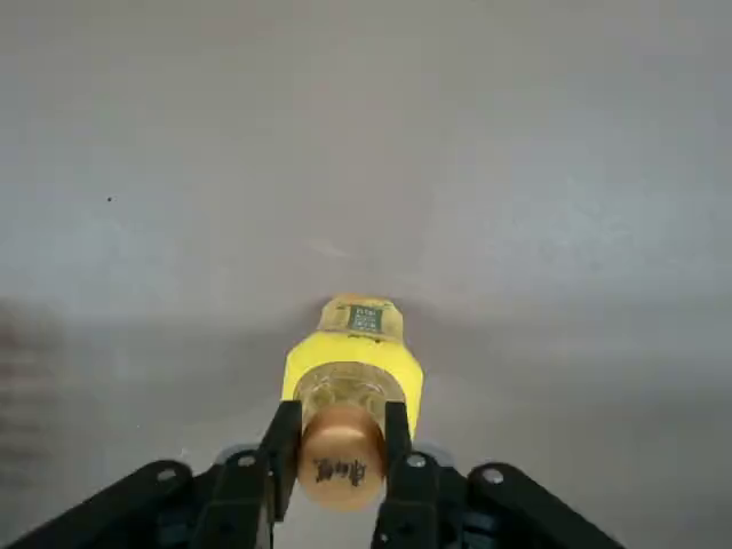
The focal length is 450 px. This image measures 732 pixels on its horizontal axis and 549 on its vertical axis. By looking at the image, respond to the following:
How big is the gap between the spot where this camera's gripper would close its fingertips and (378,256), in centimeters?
23.0

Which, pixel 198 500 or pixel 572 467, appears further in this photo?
pixel 572 467

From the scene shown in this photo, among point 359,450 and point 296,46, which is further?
point 296,46

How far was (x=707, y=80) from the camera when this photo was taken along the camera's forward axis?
0.374 m

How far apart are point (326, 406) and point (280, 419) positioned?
1.9 cm

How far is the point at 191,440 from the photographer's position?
37.4cm

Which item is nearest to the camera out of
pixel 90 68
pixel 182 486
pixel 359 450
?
pixel 182 486

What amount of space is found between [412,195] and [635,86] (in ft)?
0.694

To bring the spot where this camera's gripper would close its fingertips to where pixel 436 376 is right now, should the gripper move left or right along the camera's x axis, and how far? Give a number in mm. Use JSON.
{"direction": "right", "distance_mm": 66}

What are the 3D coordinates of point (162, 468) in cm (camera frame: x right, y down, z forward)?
(-4.8, 4.4, 10.4)

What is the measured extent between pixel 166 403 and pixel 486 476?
0.342m

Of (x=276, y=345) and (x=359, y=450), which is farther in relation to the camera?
(x=276, y=345)

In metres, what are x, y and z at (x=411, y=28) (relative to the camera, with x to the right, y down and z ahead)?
(0.037, -0.214, 0.373)

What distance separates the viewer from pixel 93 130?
373 mm

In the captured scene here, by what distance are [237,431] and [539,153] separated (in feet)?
1.139

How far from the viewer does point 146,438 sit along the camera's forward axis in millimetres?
374

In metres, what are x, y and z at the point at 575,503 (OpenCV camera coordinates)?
(0.177, 0.190, 0.375)

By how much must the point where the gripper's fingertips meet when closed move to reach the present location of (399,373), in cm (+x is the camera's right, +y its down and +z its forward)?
(2.2, -1.2, 3.0)

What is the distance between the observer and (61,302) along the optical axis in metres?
0.373

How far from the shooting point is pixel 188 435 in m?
0.374

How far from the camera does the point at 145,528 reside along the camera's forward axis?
9.5cm

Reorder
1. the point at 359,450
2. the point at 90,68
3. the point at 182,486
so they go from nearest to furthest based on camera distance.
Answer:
the point at 182,486
the point at 359,450
the point at 90,68

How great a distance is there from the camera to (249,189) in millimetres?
373

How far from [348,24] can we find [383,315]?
0.852 feet

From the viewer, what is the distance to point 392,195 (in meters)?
0.374

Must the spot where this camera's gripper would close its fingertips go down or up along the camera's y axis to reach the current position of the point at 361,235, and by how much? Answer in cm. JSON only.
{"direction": "up", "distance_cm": 8.9}

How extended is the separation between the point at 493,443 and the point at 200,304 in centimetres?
27.4
